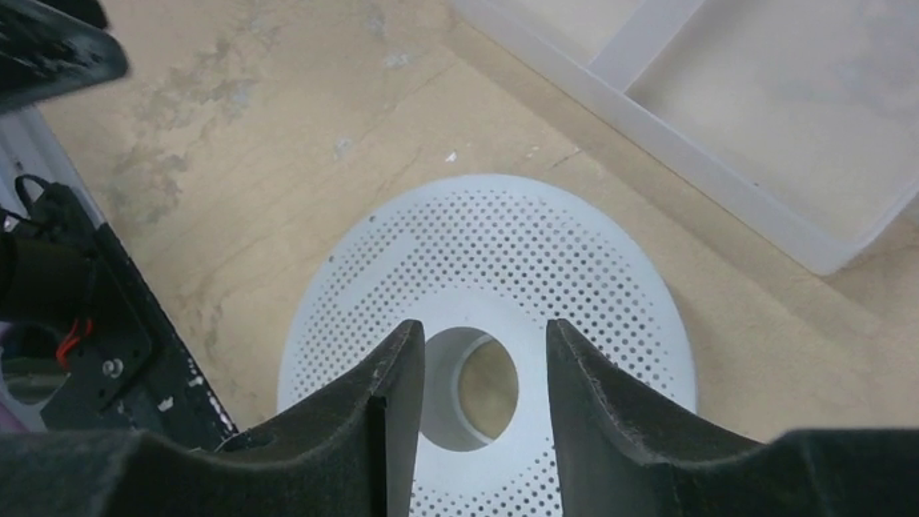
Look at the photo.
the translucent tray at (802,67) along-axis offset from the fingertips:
184 mm.
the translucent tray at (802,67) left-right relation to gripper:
Right.
